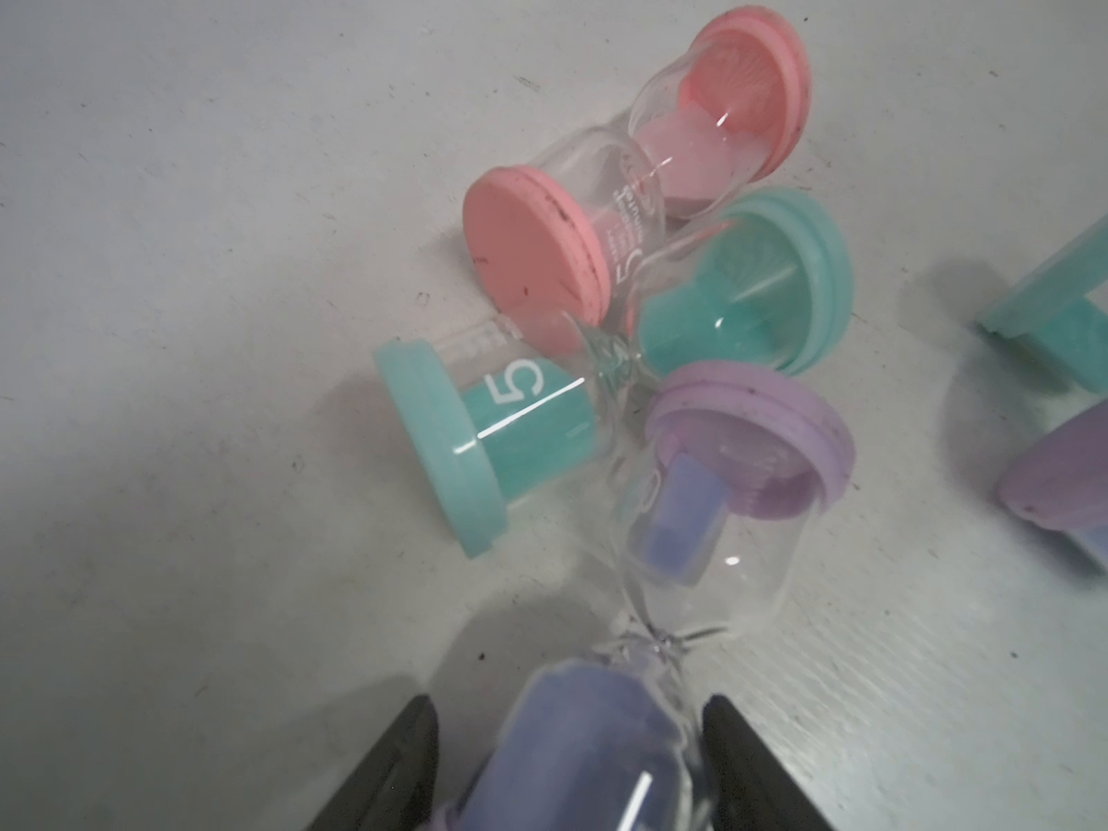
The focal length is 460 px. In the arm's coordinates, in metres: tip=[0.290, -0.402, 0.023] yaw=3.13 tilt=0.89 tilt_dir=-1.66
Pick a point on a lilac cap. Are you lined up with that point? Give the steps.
Lilac cap: at (1084, 454)
Where the gripper would land if lowered vertically: (538, 697)
Error right in the picture ≈ 0.132 m
Error up in the picture ≈ 0.049 m
Picture right, in the arm's axes = (cos(yaw), sin(yaw)) = (cos(3.13), sin(3.13)) = (-1.000, 0.012)
Picture up, in the arm's axes = (-sin(yaw), cos(yaw)) = (-0.012, -1.000)
Move = error right × picture right + error up × picture up = 0.132 × (-1.000, 0.012) + 0.049 × (-0.012, -1.000) = (-0.133, -0.047) m
Goal = tip + move = (0.290, -0.402) + (-0.133, -0.047) = (0.157, -0.449) m
Length of the move = √((-0.133)² + (-0.047)²) = 0.141 m
Lined up (within 0.02 m)? 0.141 ≥ 0.02, so no
